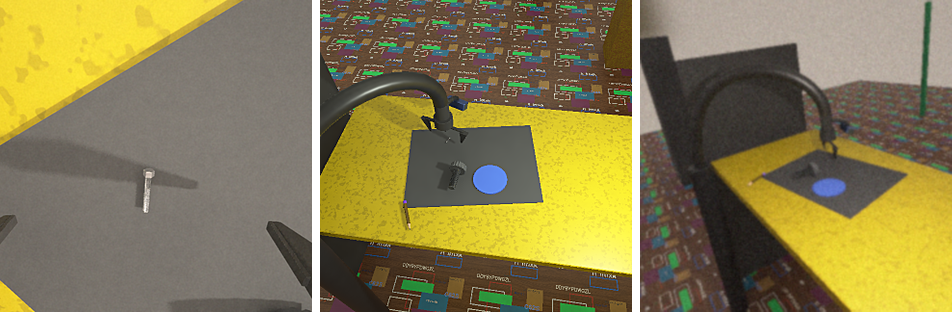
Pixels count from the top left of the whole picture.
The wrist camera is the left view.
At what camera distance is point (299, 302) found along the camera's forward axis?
145 mm

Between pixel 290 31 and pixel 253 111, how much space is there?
0.03 m

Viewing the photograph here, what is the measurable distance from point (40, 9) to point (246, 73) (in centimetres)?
8.4

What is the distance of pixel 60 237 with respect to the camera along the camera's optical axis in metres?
0.13

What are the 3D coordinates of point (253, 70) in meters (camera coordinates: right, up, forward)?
(0.038, 0.034, 0.090)

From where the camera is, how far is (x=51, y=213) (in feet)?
0.39

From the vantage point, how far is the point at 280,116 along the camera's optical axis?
0.320ft

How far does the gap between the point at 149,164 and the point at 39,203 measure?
0.207ft

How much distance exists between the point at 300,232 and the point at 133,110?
4.25 inches

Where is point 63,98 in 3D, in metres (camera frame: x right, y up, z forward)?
(-0.041, 0.026, 0.098)

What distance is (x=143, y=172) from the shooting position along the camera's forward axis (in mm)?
106

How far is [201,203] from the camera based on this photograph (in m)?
0.12

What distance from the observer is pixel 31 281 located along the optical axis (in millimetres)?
141

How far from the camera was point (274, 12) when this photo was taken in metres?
0.08

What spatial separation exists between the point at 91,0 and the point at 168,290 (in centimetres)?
15.9

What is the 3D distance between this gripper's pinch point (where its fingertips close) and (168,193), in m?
0.03

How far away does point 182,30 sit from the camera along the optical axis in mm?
87

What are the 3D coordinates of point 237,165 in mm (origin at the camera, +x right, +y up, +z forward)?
(38, -4, 107)

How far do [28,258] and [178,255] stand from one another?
90 mm
